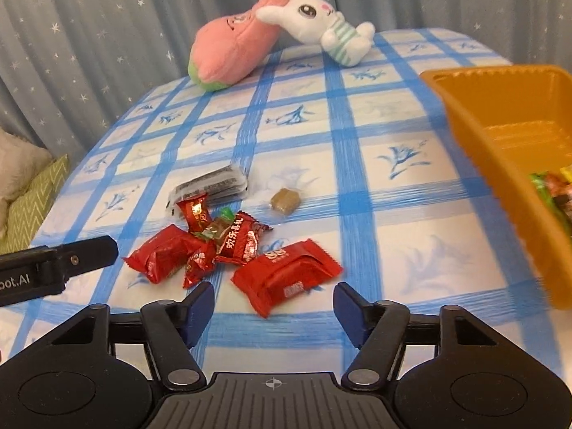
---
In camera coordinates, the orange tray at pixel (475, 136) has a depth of one hundred seventy-nine millimetres.
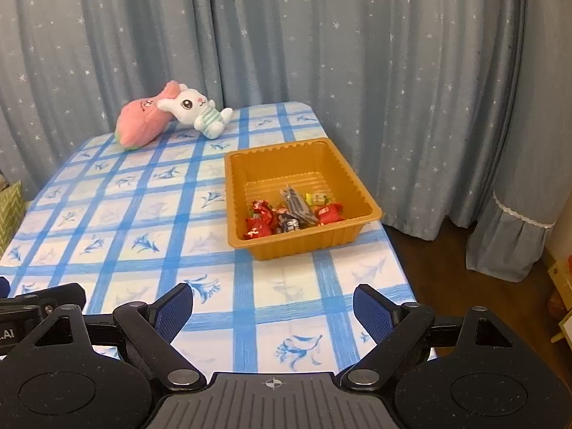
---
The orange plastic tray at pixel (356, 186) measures two hundred thirteen millimetres across.
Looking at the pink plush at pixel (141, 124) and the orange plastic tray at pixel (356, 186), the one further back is the pink plush.
